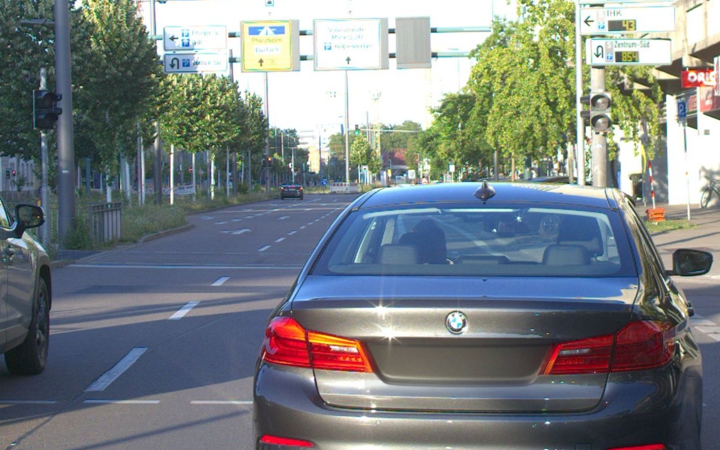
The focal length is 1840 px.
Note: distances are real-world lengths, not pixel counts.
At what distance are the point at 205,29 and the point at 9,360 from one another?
57.0 m

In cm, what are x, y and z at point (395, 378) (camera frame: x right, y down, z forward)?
(12, 54, 649)

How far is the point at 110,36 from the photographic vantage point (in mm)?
54530

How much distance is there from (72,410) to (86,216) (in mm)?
26562

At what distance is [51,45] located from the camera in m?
44.5

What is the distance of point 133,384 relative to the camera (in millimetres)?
13015

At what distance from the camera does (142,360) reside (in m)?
14.7

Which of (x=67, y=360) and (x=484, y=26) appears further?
(x=484, y=26)

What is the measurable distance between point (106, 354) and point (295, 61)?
5341 cm

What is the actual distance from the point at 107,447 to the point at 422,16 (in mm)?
58419

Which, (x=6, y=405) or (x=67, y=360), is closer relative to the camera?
(x=6, y=405)

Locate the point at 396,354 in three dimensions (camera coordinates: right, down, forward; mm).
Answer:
(149, 517, 7398)

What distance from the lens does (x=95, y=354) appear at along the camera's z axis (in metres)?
15.2

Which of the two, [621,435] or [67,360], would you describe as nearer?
[621,435]

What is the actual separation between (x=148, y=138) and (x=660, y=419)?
2339 inches

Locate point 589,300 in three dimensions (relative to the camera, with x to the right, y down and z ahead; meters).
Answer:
(0.85, 0.28, 6.85)

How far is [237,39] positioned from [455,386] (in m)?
62.0

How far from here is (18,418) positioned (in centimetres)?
1136

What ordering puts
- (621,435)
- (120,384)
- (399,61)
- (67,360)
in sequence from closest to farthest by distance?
(621,435), (120,384), (67,360), (399,61)

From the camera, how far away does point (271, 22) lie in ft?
223

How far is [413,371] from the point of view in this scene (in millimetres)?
6844

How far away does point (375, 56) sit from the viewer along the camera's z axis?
68.0 metres

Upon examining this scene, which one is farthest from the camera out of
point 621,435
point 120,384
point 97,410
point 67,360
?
point 67,360
